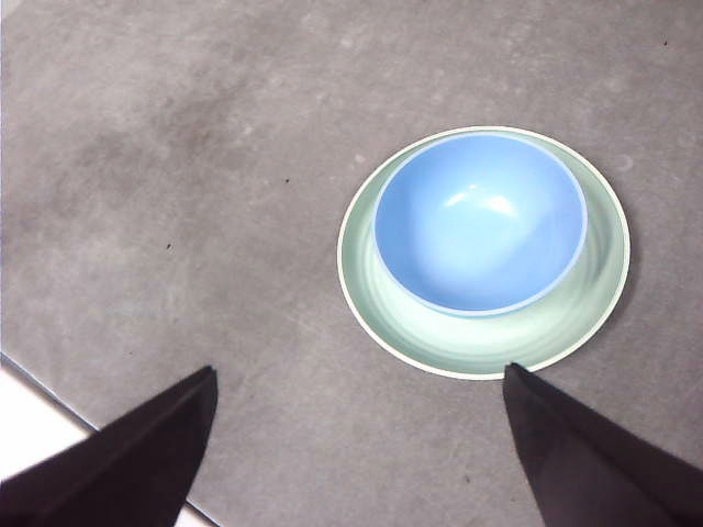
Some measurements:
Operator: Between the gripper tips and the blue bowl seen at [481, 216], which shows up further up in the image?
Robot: In the image, the blue bowl seen at [481, 216] appears further up.
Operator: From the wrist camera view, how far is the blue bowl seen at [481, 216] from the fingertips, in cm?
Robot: I'd put it at 28.8 cm.
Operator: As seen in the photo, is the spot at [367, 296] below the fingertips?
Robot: No.
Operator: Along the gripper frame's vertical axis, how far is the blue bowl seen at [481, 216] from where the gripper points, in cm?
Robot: The TCP, moving up or down in the gripper frame to center on the blue bowl seen at [481, 216], needs to go 3.5 cm down.
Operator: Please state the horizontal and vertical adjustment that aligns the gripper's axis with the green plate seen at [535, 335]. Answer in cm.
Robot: The gripper should go 11.8 cm to the right and 9.5 cm down.
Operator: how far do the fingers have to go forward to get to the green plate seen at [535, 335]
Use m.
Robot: Close to 0.190 m.
